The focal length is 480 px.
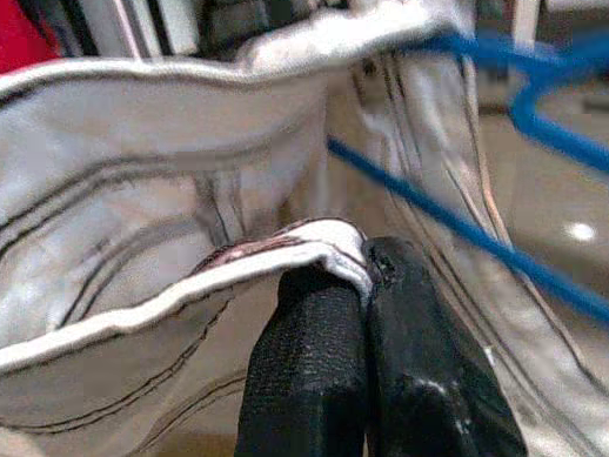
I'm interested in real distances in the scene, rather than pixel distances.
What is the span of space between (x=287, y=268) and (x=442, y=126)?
0.117 m

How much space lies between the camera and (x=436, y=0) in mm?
477

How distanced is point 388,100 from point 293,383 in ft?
0.427

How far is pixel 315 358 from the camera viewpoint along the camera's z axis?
0.196 ft

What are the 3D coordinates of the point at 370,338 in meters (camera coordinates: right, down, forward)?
(0.009, 0.016, 0.067)

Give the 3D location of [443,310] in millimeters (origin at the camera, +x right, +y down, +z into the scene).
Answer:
(21, 12, 69)

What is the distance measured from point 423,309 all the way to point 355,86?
11.6 cm

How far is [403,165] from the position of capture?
6.96 inches

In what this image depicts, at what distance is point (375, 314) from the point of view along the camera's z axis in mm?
67

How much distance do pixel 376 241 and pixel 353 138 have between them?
10.1cm

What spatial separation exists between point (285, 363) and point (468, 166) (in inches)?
5.27

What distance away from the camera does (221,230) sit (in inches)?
5.63

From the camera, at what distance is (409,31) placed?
147 millimetres

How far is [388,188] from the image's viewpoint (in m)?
0.180

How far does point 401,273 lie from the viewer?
73 millimetres

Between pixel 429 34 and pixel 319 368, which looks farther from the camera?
pixel 429 34

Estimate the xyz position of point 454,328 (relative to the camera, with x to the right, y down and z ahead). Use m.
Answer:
(0.021, 0.014, 0.067)

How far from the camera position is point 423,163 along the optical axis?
0.175m

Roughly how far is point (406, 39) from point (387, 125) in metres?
0.032
